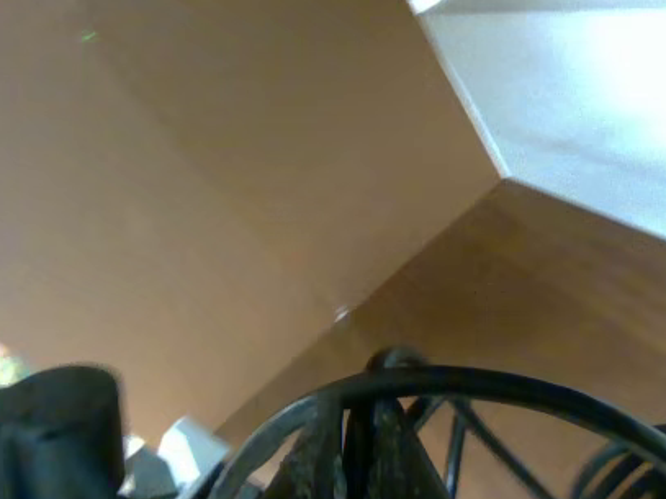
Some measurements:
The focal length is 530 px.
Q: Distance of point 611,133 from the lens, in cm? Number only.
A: 66.6
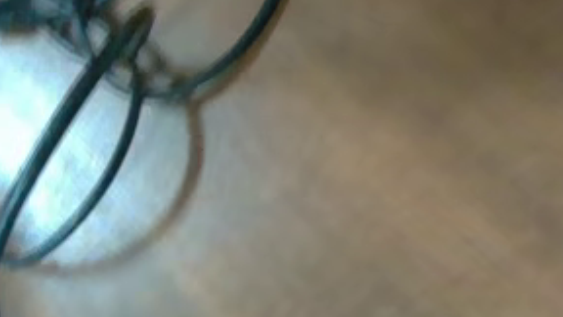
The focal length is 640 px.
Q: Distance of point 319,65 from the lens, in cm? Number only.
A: 29.1
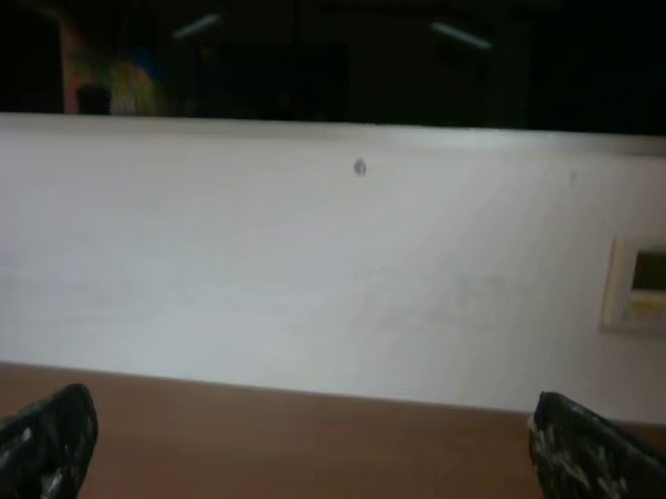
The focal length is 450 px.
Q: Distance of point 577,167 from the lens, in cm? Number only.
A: 59.2
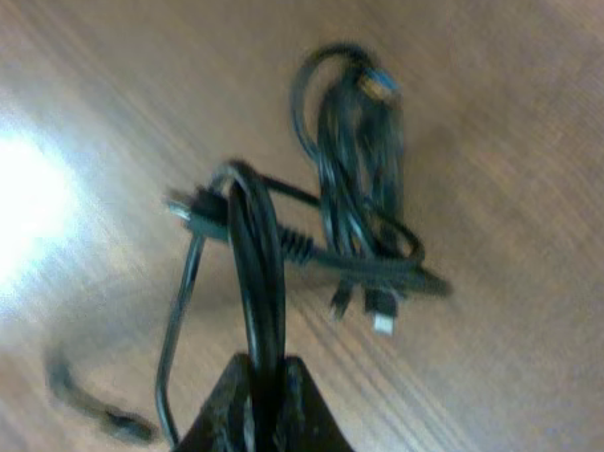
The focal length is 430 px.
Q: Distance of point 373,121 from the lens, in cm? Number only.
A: 29.2
